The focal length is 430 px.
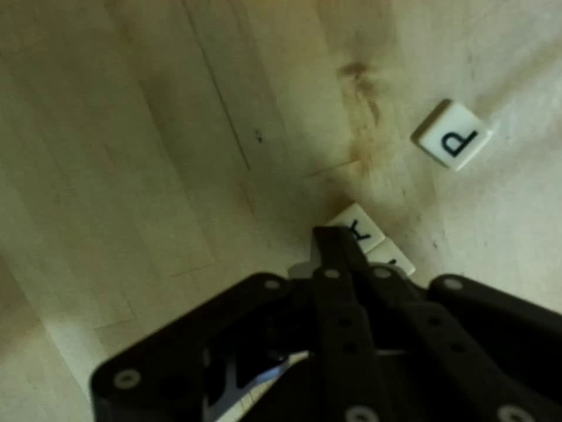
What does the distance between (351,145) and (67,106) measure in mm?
111

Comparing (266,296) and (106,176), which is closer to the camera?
(266,296)

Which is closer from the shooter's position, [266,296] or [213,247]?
[266,296]

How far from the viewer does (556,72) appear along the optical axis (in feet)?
0.499

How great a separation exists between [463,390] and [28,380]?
21.7cm

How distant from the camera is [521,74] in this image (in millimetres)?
153

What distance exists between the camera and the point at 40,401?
0.216 m

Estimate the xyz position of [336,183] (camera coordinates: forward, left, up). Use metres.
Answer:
(0.169, -0.021, 0.011)

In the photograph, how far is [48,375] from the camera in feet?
0.688

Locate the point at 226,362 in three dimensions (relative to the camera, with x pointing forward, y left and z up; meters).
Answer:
(0.102, 0.013, -0.036)

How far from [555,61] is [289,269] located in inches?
4.70

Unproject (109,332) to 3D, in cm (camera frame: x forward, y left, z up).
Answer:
(19.8, 8.2, -5.7)

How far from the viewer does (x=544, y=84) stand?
154mm

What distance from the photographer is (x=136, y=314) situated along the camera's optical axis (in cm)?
19.4

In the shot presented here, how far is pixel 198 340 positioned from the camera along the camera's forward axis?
0.096 metres

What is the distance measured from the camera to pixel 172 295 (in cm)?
19.0

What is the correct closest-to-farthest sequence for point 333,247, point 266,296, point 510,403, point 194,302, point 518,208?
point 510,403
point 266,296
point 333,247
point 518,208
point 194,302

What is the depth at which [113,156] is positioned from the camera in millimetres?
169

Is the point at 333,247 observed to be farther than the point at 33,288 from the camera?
No

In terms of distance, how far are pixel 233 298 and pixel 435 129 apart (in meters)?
0.096

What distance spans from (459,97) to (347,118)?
3.9 centimetres

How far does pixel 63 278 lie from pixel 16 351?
0.053 metres

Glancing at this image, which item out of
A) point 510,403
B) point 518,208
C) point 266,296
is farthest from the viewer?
point 518,208
